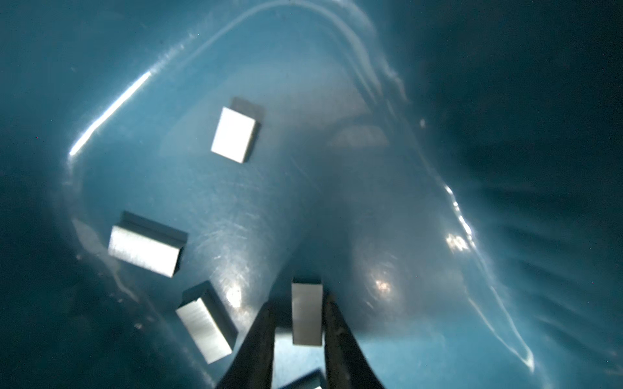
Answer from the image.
Q1. Give me the direct distance from point <231, 288> to the teal tray at <371, 202>.
A1. The distance is about 6.8 centimetres.

Q2. Give me the direct distance from point <311, 53> to point <144, 188>.
A2. The distance is about 8.0 centimetres.

Q3. Give me the direct distance from point <424, 275> to point <478, 258>.
A3. The distance is about 2.3 centimetres.

Q4. Give me the direct distance from point <239, 296> to point <278, 22>.
A4. The distance is about 10.2 centimetres.

Q5. What is the distance between the camera and point <231, 288>?
A5. About 9.4 centimetres from the camera.

Q6. the teal tray at <371, 202> further than 5.4 centimetres from cam
A6. yes

